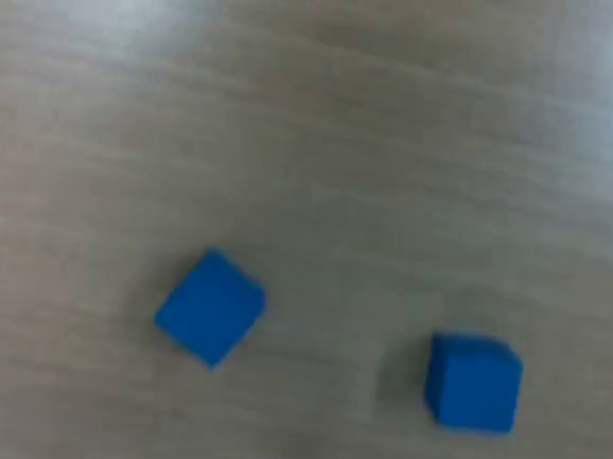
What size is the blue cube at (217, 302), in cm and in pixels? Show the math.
True span ≈ 3.2 cm
Endpoints: (182, 344), (242, 273)
Span in pixels = √((242 - 182)² + (344 - 273)²) = 93 px
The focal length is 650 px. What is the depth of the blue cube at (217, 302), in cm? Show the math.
Distance = focal length × true span / span in pixels = 650 × 3.2 / 93 = 22.4 cm
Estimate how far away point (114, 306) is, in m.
0.228
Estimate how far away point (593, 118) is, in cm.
23.1
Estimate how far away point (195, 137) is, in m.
0.221
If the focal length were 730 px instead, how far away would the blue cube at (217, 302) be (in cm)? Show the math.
Distance = focal length × true span / span in pixels = 730 × 3.2 / 93 = 25.1 cm
